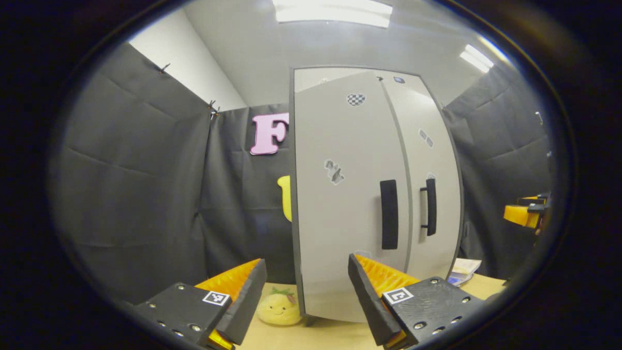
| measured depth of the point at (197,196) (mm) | 935 |
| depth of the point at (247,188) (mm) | 1063 |
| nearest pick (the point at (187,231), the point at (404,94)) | point at (404,94) |
